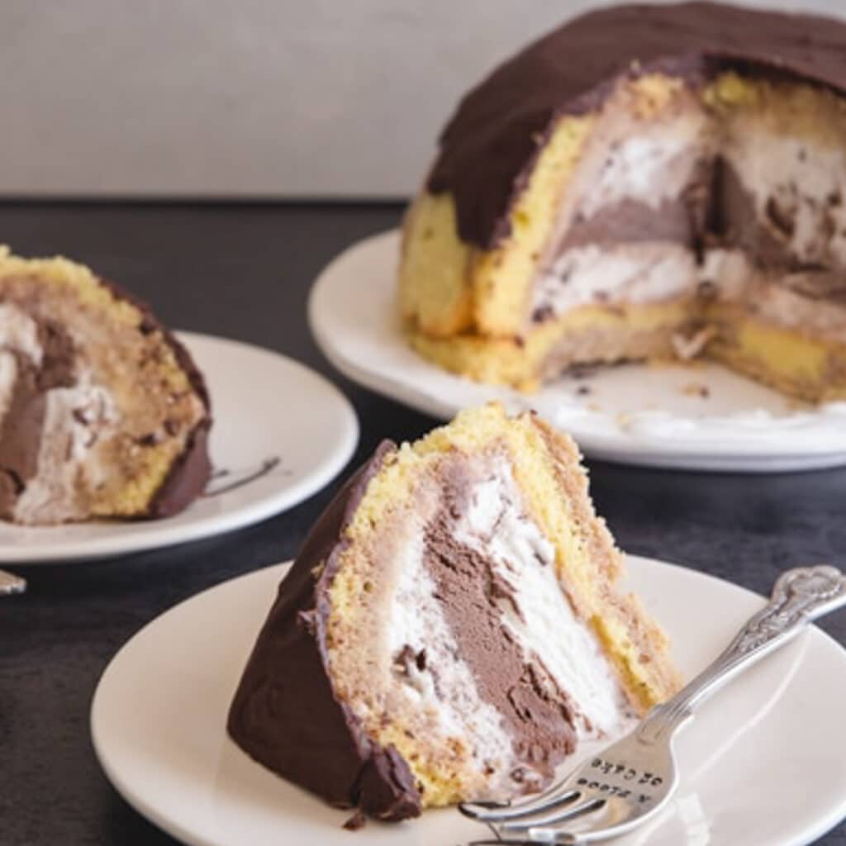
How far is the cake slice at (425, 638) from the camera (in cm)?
68.7
